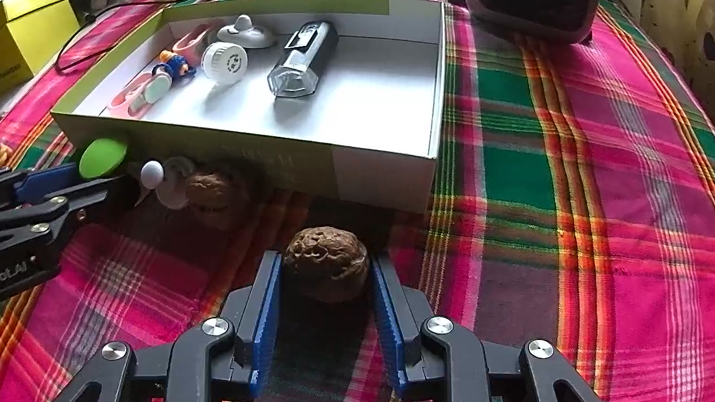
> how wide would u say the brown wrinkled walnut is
29 mm
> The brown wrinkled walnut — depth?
105 mm
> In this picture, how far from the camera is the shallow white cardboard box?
120 mm
